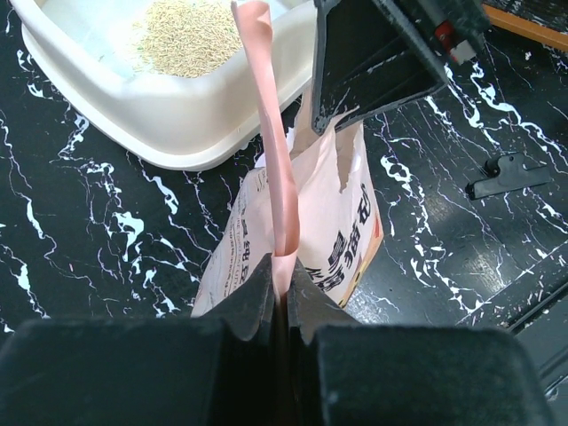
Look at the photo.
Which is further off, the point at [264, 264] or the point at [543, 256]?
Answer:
The point at [543, 256] is the more distant one.
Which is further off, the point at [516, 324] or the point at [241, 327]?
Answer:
The point at [516, 324] is the more distant one.
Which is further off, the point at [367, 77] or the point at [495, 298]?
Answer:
The point at [495, 298] is the more distant one.
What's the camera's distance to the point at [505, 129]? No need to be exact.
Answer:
0.44 meters.
